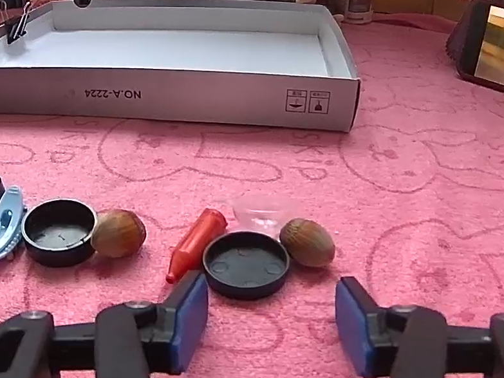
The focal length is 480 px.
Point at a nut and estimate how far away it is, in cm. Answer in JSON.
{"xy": [308, 243], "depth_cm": 18.8}
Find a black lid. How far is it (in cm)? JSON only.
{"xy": [246, 264], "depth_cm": 19.1}
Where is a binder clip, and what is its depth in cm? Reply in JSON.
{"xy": [18, 26], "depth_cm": 39.7}
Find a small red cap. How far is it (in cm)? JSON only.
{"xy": [195, 243], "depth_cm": 18.9}
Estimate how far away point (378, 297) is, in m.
0.181
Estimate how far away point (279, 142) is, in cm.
28.6
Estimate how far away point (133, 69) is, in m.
0.279
